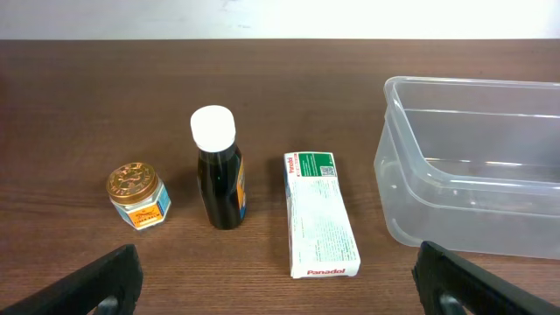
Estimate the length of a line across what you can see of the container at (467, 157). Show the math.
Physical size ~ 15.8 cm
Edges: (465, 251), (473, 79)
Size in the image = sqrt((473 - 465)**2 + (251 - 79)**2) = 172 px
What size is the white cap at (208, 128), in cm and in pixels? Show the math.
Physical size ~ 2.9 cm
Edges: (192, 128), (234, 128)
Size in the image = 234 - 192 = 42 px
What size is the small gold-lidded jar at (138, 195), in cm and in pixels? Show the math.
Physical size ~ 5.8 cm
Edges: (126, 164), (150, 225)
Size in the image = sqrt((150 - 126)**2 + (225 - 164)**2) = 66 px
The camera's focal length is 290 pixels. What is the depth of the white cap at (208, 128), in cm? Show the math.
Distance from the camera = focal length * physical size / size in the image = 290 * 2.9 / 42 = 20.0 cm
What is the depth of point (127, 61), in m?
0.50
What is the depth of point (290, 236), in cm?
23.2
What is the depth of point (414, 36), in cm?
58.1
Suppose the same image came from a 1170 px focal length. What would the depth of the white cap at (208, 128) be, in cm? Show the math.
Distance from the camera = focal length * physical size / size in the image = 1170 * 2.9 / 42 = 80.8 cm
